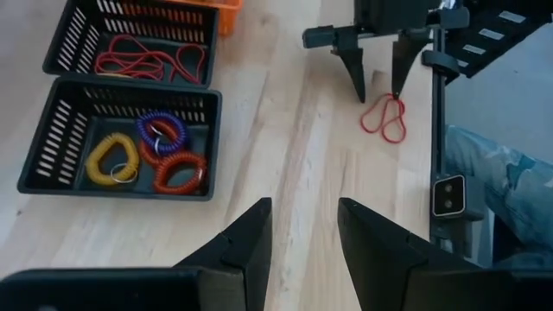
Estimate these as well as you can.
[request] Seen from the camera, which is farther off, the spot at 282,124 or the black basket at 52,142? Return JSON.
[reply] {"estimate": "spot at 282,124"}
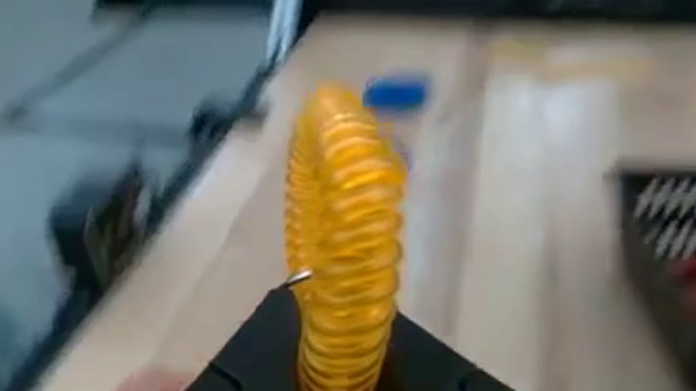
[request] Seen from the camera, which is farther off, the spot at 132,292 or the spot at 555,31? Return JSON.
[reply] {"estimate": "spot at 555,31"}
